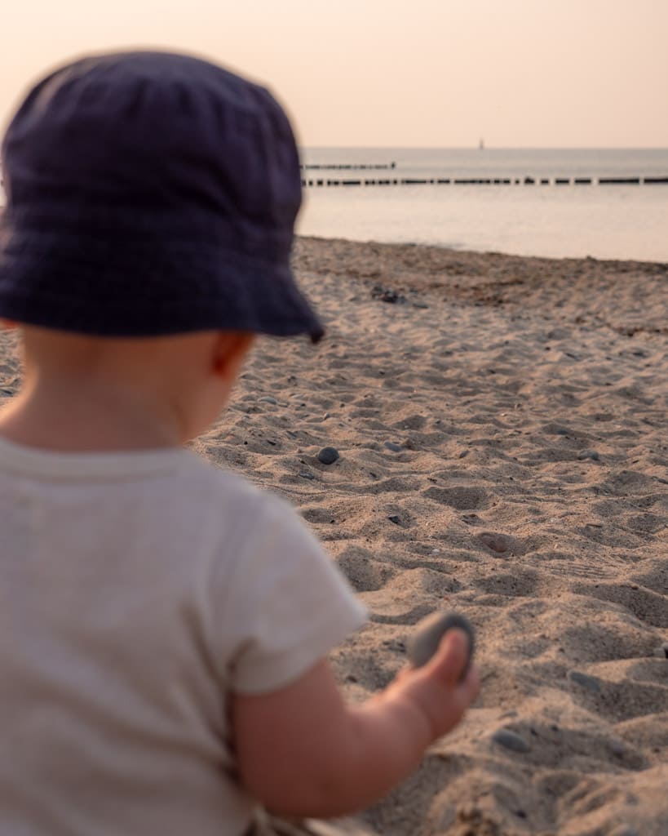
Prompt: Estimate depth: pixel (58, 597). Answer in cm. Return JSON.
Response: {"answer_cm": 68.1}

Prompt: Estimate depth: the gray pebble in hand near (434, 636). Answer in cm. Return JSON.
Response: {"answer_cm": 82.1}

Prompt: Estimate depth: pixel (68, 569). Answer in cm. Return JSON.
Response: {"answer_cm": 68.0}

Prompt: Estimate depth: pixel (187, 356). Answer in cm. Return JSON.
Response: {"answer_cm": 70.7}

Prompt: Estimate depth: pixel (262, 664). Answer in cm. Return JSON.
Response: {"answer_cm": 68.7}

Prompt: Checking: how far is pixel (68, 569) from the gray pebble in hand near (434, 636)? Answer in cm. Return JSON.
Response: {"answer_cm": 23.2}

